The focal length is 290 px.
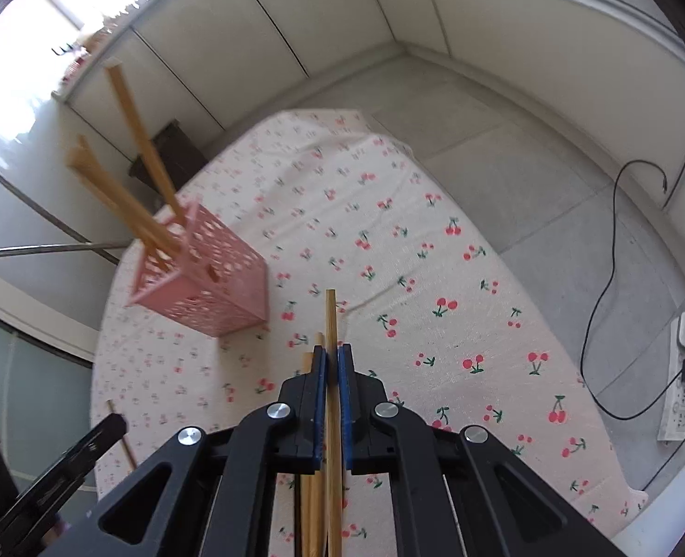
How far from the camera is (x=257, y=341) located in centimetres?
23.8

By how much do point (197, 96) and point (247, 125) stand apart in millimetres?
256

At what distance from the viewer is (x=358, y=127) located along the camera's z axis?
1.270ft

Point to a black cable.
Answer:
[613, 266]

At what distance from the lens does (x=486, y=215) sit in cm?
48.8

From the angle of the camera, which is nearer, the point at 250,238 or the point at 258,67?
the point at 250,238

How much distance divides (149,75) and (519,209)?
1.223 meters

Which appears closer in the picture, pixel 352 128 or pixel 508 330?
pixel 508 330

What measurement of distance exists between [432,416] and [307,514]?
113 mm

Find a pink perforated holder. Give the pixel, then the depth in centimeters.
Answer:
(207, 280), 18.6 centimeters

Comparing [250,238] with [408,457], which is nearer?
[408,457]

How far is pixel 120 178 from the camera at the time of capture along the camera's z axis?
811 millimetres

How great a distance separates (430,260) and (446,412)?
0.109 meters

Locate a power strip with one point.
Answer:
(675, 418)

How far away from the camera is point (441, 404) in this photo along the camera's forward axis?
0.521 ft

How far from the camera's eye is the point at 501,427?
5.36 inches

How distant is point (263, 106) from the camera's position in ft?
3.189

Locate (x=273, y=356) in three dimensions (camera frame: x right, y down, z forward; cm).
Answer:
(-5.7, 6.4, 22.5)

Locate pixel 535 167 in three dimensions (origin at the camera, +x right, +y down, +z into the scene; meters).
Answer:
(0.420, -0.243, 0.484)

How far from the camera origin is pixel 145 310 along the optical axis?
343mm
